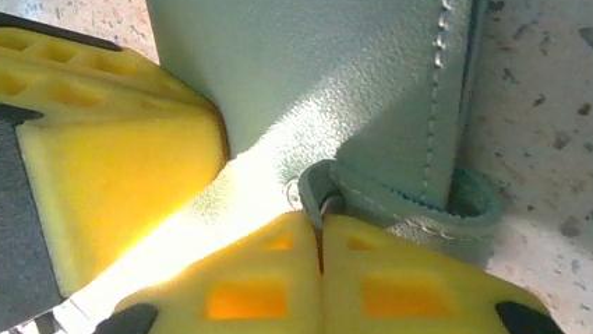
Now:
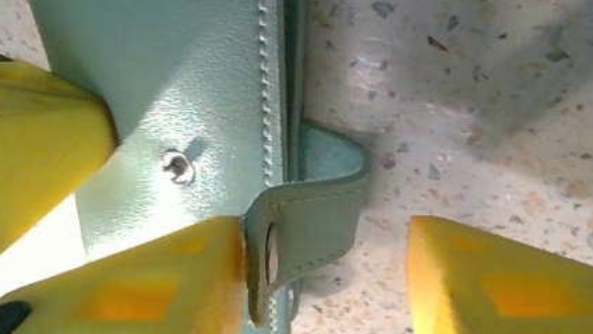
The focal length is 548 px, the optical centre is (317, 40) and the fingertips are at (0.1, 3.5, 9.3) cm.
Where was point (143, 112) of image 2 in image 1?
[262, 130]
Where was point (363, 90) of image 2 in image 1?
[548, 136]
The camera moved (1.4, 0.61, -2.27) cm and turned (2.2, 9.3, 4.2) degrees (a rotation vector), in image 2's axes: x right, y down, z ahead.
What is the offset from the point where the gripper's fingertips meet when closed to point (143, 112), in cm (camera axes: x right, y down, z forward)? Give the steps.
In image 1: (262, 130)
Lens distortion: small
Without the rotation = (262, 130) rotated by (-2.2, -9.3, -4.2) degrees = (177, 162)
Shift in y = 162 - 112 = 50 px
Pixels from centre = 162 - 40 = 122 px
Depth = (focal length × move down - pixels from centre × move ahead) / shift = (548 × 0.61 - 122 × (-2.27)) / 50 = (334.28 - (-276.94)) / 50 = 611.22 / 50 = 12.2 cm
Right of the camera = (x - centre x) × depth / focal length = (143 - 317) × 12.2 / 548 = -3.9 cm
Down from the camera = (y - centre y) × depth / focal length = (112 - 40) × 12.2 / 548 = 1.6 cm
Offset = (right, down, depth) - fingertips = (-3.9, 1.6, 12.2) - (0.1, 3.5, 9.3) = (-4.0, -1.9, 2.9) cm
Would the fingertips close on that exact spot? no
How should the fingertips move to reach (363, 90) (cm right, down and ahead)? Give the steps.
In image 1: (548, 136)
Lens distortion: small
Without the rotation = (548, 136) rotated by (-2.2, -9.3, -4.2) degrees = (457, 139)
Shift in x = 457 - 363 = 94 px
Pixels from centre = 457 - 317 = 140 px
Depth = (focal length × move right - pixels from centre × move ahead) / shift = (548 × 1.4 - 140 × (-2.27)) / 94 = (767.2 - (-317.8)) / 94 = 1085 / 94 = 11.5 cm
Right of the camera = (x - centre x) × depth / focal length = (363 - 317) × 11.5 / 548 = 1.0 cm
Down from the camera = (y - centre y) × depth / focal length = (90 - 40) × 11.5 / 548 = 1.0 cm
Offset = (right, down, depth) - fingertips = (1.0, 1.0, 11.5) - (0.1, 3.5, 9.3) = (0.9, -2.5, 2.2) cm
Would the fingertips close on that exact spot? no
